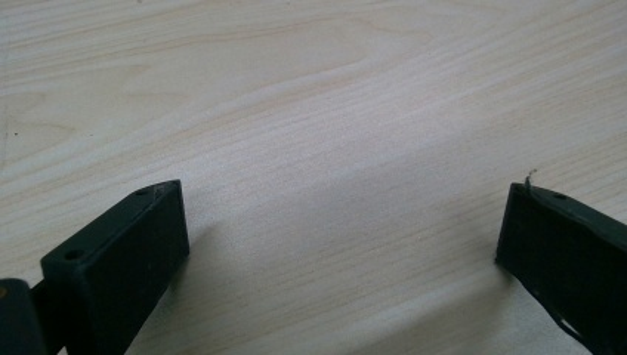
What's the distance to point (76, 154) from the camera position?
Answer: Around 114 millimeters.
How far away from the viewer does point (141, 280) sit?
Answer: Around 68 millimeters.
What depth does the camera see point (79, 154) at?
Answer: Around 114 millimeters.
Checking: how far is point (428, 206) from my camera right now?
Answer: Around 103 millimeters.
How far does point (250, 114) lie from the point of view of this shot?
Answer: Around 121 millimeters.
Give the depth of point (333, 122) relative to the camera.
Answer: Around 119 millimeters.
